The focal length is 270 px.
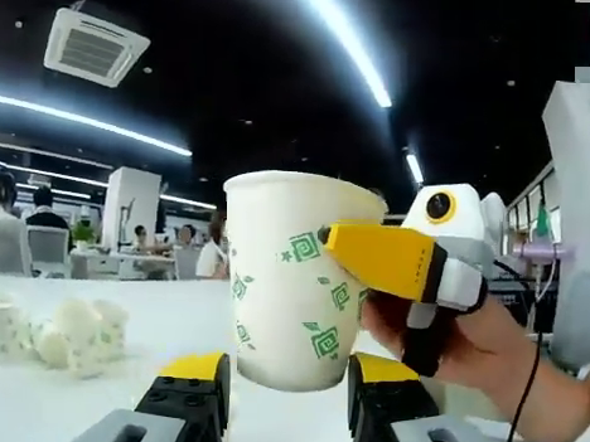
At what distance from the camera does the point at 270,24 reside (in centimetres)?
174.9

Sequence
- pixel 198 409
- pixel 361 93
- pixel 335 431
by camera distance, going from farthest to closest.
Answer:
pixel 361 93 → pixel 335 431 → pixel 198 409

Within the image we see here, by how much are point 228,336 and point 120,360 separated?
25.8 centimetres

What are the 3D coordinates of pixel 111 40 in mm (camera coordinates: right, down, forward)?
(-1492, -1507, 1417)

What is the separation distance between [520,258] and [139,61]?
4152mm

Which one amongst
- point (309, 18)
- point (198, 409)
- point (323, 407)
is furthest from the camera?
point (309, 18)

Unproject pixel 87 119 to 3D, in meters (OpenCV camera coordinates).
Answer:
(-2.823, -1.444, 2.637)

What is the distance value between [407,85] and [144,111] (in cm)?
313.3

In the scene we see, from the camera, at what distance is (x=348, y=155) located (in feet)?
13.339

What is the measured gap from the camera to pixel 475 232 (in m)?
0.160

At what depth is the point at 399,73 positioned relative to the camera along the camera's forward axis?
218.4cm

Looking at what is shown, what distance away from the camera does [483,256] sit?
16.0 centimetres

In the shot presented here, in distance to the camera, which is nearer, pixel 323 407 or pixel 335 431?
pixel 335 431

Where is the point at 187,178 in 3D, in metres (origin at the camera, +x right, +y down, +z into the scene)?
(-2.178, -0.884, 5.062)

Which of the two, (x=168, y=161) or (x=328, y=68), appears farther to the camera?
(x=168, y=161)

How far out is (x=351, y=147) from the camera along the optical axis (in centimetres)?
384.3

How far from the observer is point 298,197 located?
9.4 cm

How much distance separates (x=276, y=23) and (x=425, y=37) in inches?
48.80

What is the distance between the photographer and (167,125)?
3.236m

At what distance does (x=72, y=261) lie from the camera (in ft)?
5.901

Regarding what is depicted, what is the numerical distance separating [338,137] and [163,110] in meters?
2.384

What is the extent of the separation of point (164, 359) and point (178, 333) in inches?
5.86

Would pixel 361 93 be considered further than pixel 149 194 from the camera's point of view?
No
